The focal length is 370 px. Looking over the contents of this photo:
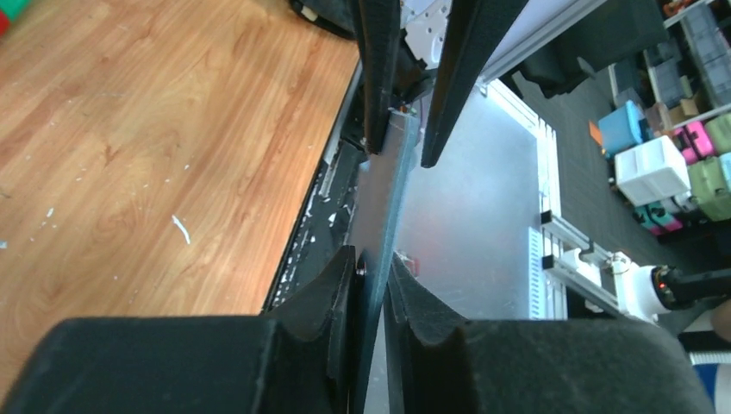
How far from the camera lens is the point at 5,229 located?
30.4 cm

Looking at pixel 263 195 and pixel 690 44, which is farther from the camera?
pixel 690 44

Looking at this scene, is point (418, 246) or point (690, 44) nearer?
point (418, 246)

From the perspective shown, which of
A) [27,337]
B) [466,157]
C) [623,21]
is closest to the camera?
[27,337]

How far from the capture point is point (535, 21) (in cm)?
73.6

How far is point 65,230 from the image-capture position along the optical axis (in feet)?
1.07

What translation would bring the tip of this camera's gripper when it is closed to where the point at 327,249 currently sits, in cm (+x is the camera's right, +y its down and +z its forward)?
(-5.7, 3.1, 32.7)

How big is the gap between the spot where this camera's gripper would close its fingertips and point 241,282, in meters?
0.29

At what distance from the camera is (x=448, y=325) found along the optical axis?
2.97 inches

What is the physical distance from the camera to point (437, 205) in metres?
0.63

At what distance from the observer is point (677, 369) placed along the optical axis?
0.103 feet

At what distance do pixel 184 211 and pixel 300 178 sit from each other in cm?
14.9

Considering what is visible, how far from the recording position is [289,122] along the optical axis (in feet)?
1.66

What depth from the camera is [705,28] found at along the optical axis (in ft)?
12.37

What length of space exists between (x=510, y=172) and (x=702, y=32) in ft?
15.19

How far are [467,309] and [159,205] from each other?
1.499ft

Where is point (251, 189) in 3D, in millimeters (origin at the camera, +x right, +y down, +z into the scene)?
(-144, -26, 443)

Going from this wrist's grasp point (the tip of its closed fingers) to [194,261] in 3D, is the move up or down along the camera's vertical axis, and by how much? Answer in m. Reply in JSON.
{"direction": "down", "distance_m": 0.034}

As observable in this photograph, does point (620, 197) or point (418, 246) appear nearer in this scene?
point (418, 246)

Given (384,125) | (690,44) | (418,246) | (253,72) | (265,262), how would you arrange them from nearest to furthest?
(384,125) → (265,262) → (253,72) → (418,246) → (690,44)

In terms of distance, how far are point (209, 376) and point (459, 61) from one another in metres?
0.11

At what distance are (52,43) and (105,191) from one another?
162 millimetres

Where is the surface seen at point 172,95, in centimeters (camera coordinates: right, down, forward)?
(-22.9, -13.3, 42.3)

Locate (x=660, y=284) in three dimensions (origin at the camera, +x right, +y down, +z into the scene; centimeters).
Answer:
(64.7, 16.4, 82.4)

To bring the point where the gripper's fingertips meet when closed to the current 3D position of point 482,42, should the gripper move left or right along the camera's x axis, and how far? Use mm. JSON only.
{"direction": "right", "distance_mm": 33}

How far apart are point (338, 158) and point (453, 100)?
42.8 cm

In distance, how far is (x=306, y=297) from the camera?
0.09 meters
